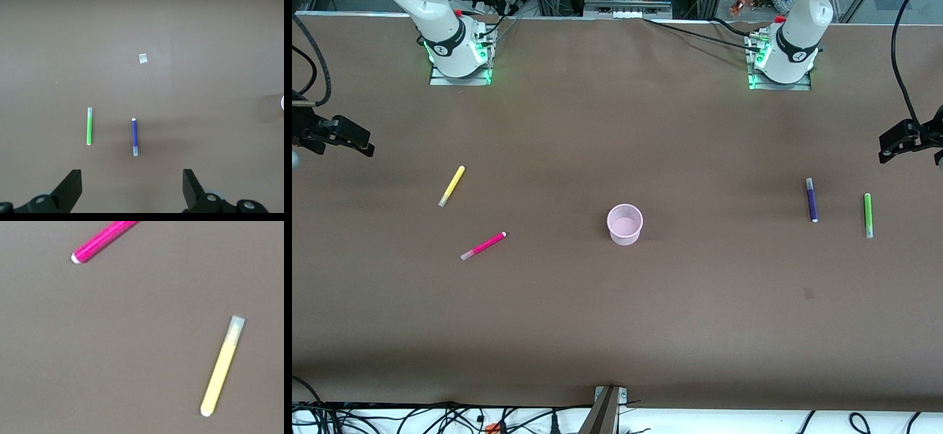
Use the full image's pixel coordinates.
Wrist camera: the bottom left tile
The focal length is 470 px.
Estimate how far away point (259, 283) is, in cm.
56.5
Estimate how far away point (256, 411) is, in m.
0.591
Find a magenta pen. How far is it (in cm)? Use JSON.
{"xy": [119, 227], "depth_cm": 55.6}
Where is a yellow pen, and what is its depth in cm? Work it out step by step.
Pixel: (221, 365)
Opposite edges: (204, 416), (239, 316)
Size in pixels = √((239 - 204)² + (416 - 316)²) = 106 px
Physical size ≈ 13.3 cm
Depth = focal length · physical size / size in pixels = 470 · 13.3 / 106 = 59.0 cm
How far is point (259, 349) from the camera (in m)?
0.578
